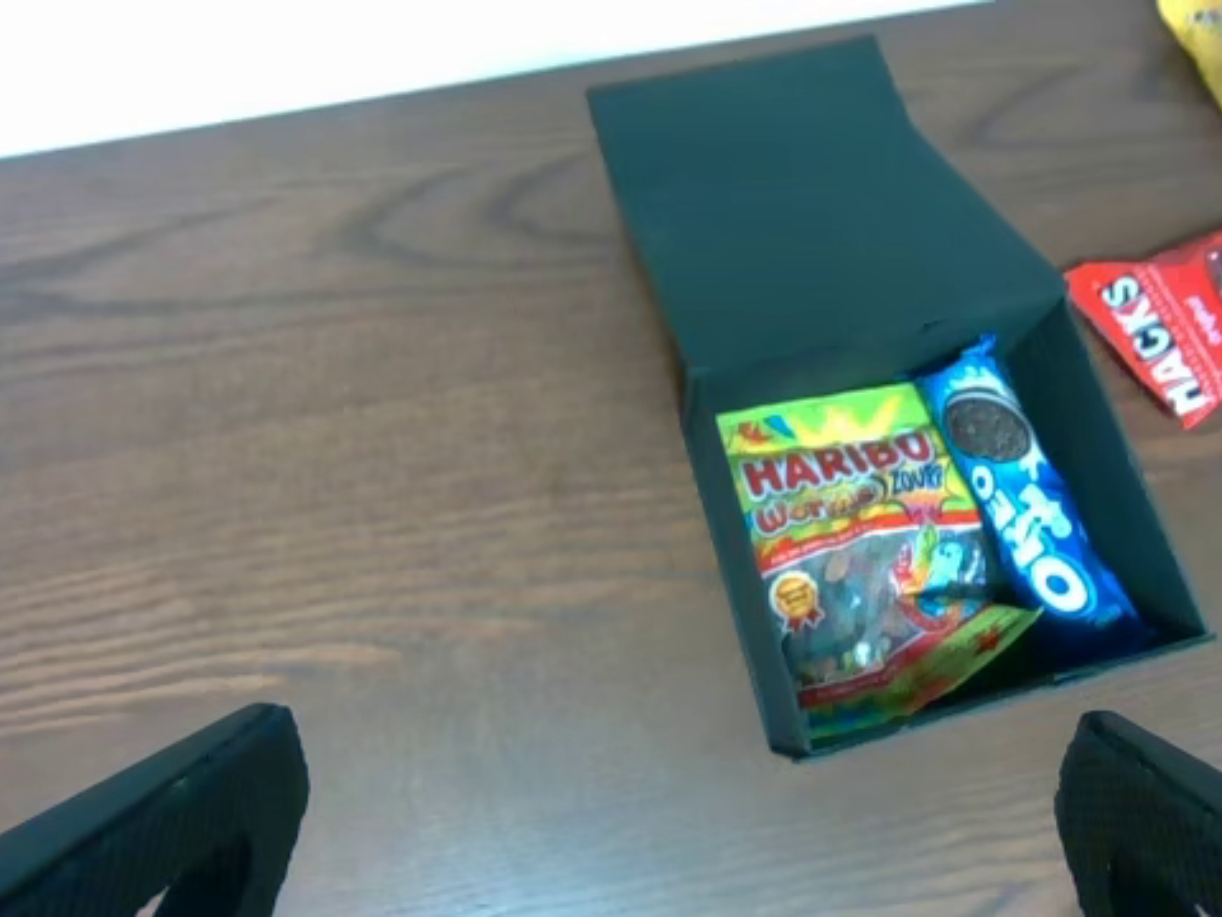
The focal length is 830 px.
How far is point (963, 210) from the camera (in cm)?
46.7
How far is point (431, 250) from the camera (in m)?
0.500
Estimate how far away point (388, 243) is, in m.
0.501
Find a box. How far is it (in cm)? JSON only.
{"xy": [836, 266], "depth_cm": 44.1}
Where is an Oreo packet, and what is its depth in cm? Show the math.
Location: (1062, 582)
Edges: (995, 529), (1068, 489)
Apparent size = sqrt((1068 - 995)**2 + (529 - 489)**2) = 83 px
Real size ~ 4.3 cm
Depth = focal length * real size / apparent size = 830 * 4.3 / 83 = 43.0 cm
